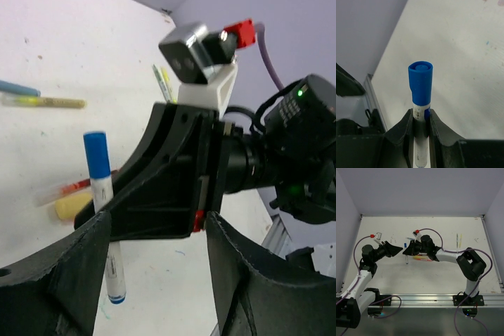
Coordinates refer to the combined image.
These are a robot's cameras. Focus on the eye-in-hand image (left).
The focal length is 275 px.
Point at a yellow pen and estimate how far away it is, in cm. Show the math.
Location: (47, 103)
Edges: (1, 100), (86, 104)
Apparent size = √((86 - 1)² + (104 - 100)²) = 85 px
Physical size ≈ 11.3 cm
Distance from the camera = focal length × physical size / apparent size = 275 × 11.3 / 85 = 36.6 cm
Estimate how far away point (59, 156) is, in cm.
35.1
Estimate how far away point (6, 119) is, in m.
0.317
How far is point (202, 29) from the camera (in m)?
0.195
